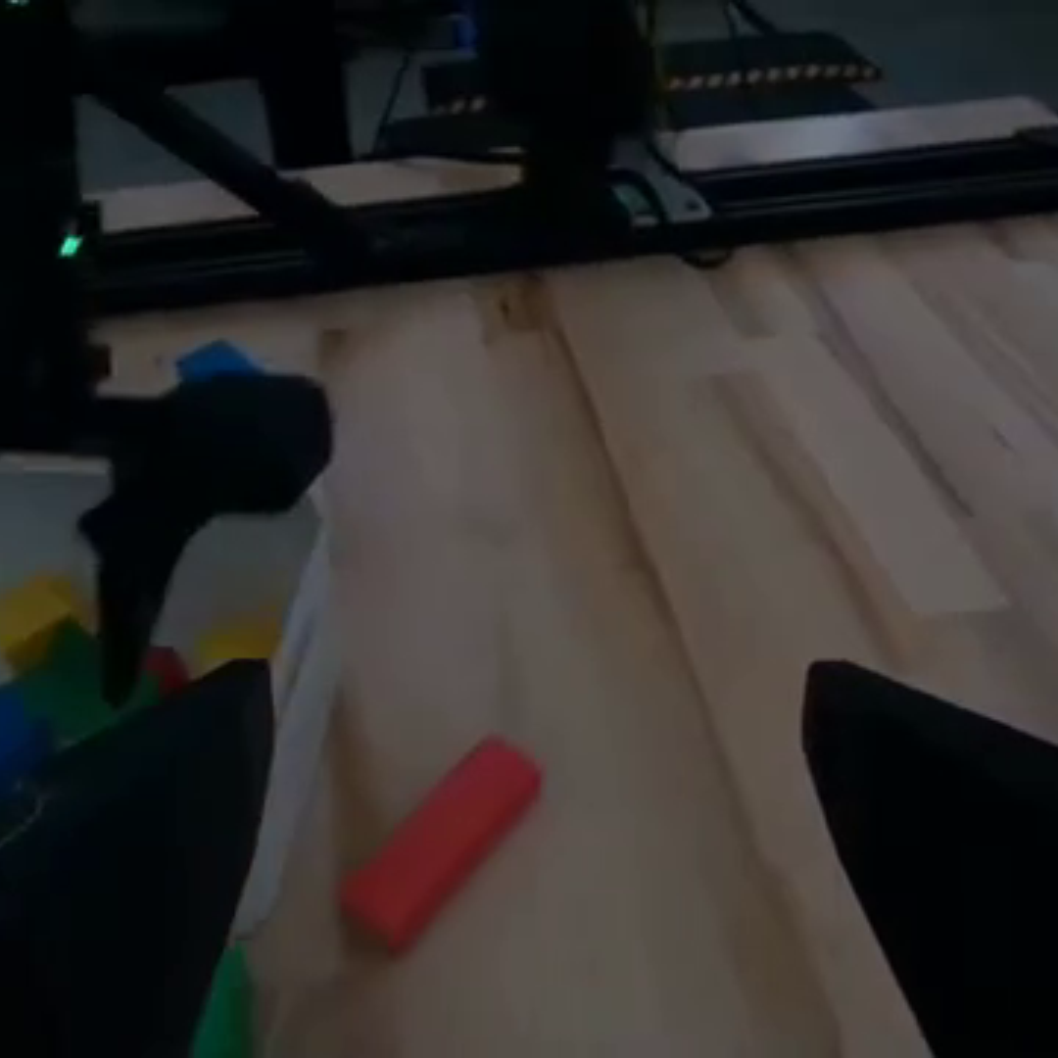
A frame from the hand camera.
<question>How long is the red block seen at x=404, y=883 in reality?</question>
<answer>At its longest, the red block seen at x=404, y=883 measures roughly 0.076 m.</answer>
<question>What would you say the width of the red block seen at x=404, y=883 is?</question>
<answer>Edge to edge, the red block seen at x=404, y=883 spans 0.026 m.</answer>
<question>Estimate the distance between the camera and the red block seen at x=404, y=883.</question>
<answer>The red block seen at x=404, y=883 is at a depth of 0.297 m.</answer>
